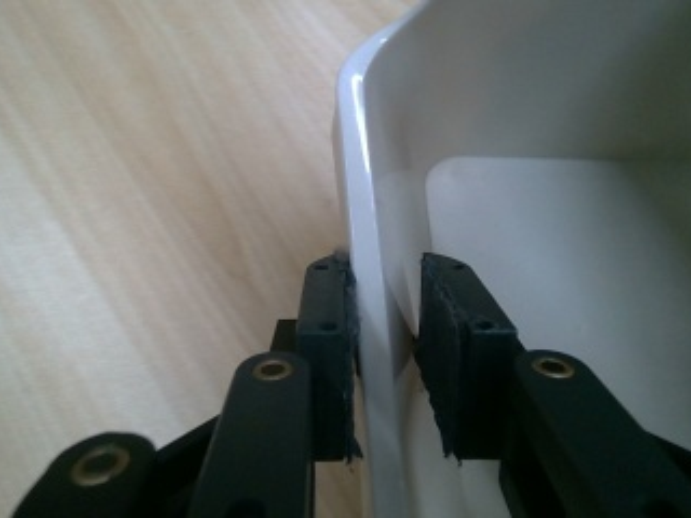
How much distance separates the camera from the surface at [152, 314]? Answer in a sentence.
Along the camera's viewing axis, the surface at [152, 314] is 14.6 centimetres out.
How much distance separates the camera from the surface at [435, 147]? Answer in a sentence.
Along the camera's viewing axis, the surface at [435, 147] is 16.8 centimetres out.
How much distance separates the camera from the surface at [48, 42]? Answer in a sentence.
Along the camera's viewing axis, the surface at [48, 42] is 16.2 centimetres out.
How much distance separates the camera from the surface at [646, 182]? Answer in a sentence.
Along the camera's viewing axis, the surface at [646, 182] is 18.4 centimetres out.
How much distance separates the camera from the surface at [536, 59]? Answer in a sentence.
Along the camera's viewing axis, the surface at [536, 59] is 14.3 centimetres out.
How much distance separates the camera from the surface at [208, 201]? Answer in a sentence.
Along the camera's viewing axis, the surface at [208, 201] is 15.7 centimetres out.
